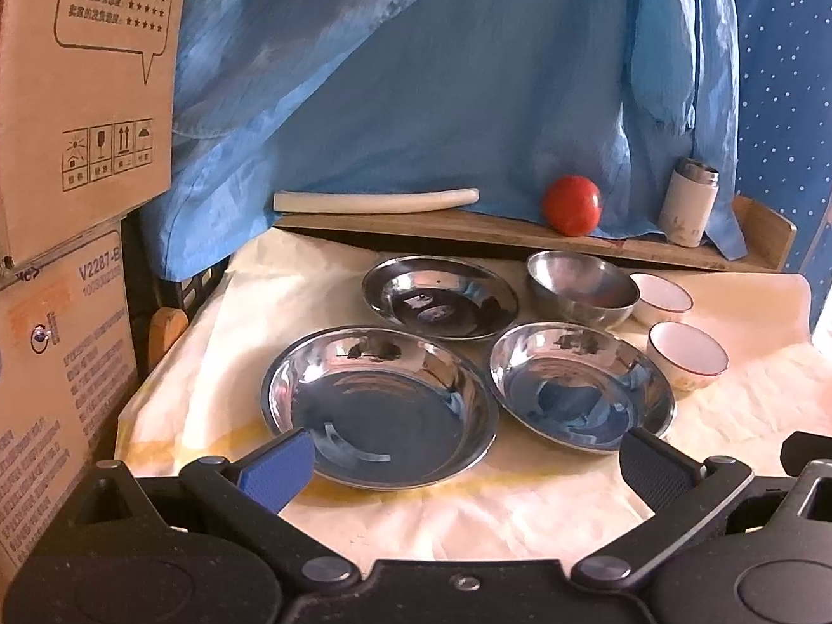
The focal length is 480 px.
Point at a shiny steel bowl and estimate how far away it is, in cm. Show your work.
Location: (438, 297)
Edges: (362, 285), (517, 311)
Apparent span = sqrt((517 - 362)^2 + (311 - 285)^2) = 157 px
Actual span ≈ 16.2 cm
Depth = focal length * actual span / apparent span = 480 * 16.2 / 157 = 49.5 cm
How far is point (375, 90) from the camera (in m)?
0.47
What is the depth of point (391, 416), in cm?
34.3
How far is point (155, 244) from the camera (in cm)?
31.7
